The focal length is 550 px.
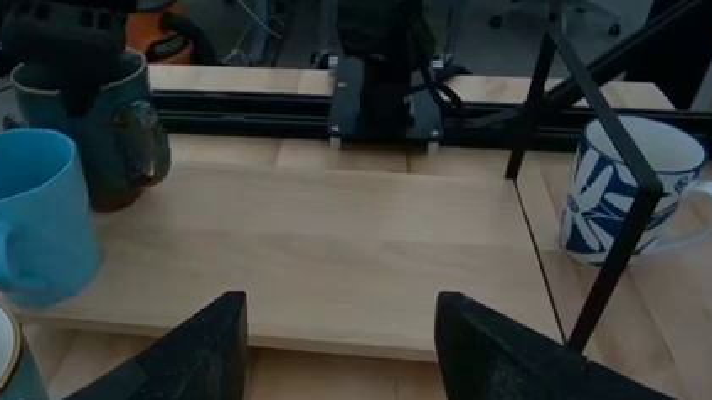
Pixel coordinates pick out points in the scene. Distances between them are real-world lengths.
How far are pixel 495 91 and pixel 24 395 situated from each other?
0.627m

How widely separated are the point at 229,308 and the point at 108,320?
0.302 m

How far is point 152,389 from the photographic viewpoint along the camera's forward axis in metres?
0.063

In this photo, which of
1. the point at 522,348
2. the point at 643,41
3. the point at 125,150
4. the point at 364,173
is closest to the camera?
the point at 522,348

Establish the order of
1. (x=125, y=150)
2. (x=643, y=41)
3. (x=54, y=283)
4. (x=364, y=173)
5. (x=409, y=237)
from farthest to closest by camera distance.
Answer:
(x=643, y=41), (x=364, y=173), (x=409, y=237), (x=125, y=150), (x=54, y=283)

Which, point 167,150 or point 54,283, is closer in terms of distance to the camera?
point 54,283

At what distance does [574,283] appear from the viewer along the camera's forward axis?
0.461 meters

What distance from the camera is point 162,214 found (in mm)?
442

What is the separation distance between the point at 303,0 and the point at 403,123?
2.962m

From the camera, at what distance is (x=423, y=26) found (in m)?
0.561

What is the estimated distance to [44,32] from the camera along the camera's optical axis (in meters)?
0.256

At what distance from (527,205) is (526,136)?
7.6 centimetres

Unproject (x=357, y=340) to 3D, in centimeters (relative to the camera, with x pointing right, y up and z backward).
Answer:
(0.1, -9.1, -35.2)

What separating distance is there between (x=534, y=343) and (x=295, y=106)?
59.5cm

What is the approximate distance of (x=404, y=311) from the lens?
1.225 feet

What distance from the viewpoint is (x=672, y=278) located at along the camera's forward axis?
47.7 cm

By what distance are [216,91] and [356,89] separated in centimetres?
17.3

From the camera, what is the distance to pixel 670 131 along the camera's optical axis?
454 mm

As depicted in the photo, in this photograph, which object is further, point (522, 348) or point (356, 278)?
point (356, 278)

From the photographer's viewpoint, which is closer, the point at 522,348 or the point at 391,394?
the point at 522,348

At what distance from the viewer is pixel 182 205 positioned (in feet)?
1.482

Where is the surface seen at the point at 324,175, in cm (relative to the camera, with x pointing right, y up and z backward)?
(-3.0, 2.2, -49.4)

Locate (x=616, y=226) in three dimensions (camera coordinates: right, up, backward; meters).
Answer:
(0.199, -0.021, -0.438)
